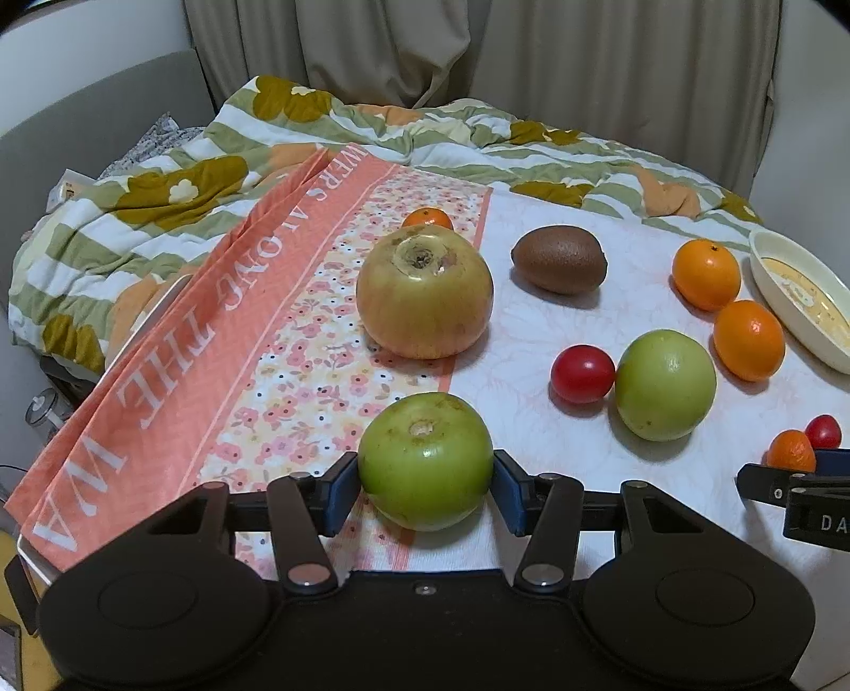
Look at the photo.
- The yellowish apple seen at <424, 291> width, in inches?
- 2.7 inches
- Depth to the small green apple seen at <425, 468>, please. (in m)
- 0.124 metres
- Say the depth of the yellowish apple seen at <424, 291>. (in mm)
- 180 millimetres
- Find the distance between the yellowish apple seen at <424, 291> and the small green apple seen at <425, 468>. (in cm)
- 8.8 centimetres
